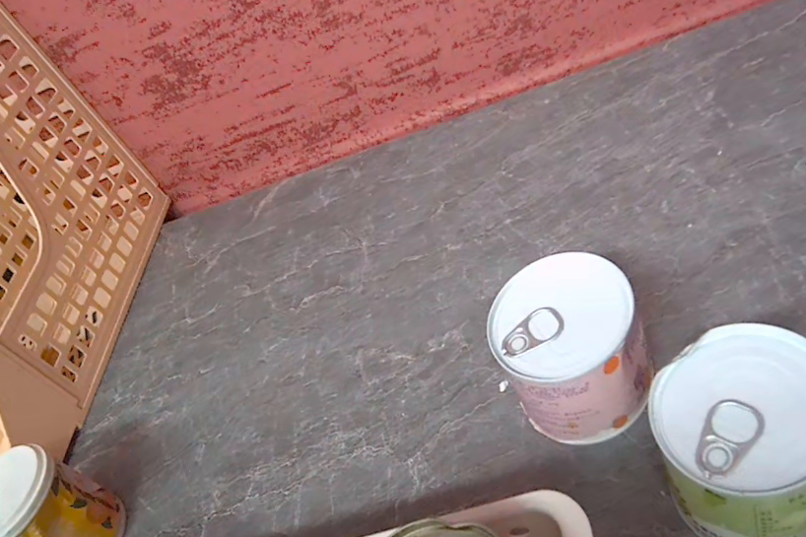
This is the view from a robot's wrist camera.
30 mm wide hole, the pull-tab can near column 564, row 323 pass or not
no

